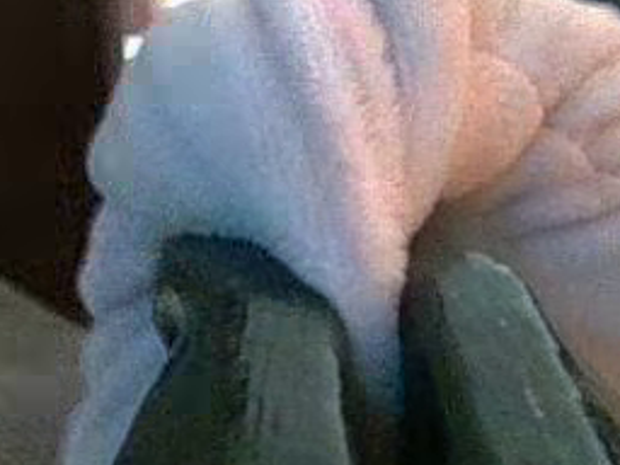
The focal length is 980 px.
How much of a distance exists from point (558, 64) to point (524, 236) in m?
0.020

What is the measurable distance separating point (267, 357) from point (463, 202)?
4.6cm

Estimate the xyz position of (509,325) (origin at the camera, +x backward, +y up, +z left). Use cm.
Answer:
(-7.5, -0.7, -1.5)

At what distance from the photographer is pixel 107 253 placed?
0.362 feet

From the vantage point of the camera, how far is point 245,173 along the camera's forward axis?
0.086 meters

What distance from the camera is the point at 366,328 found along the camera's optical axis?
0.079 meters

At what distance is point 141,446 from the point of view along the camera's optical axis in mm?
65

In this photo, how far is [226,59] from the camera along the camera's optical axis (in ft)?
0.291

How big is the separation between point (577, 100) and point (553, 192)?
0.44 inches

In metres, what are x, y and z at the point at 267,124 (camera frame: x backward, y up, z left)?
(-0.085, 0.009, 0.004)

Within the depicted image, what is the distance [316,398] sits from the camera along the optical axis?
2.57 inches

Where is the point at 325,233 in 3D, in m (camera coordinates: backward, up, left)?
(-0.081, 0.000, -0.001)

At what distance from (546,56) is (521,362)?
5.1 centimetres

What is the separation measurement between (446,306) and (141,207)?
0.121ft

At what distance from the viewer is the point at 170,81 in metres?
0.093

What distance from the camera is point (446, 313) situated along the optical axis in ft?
0.254

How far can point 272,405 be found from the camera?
0.064 m
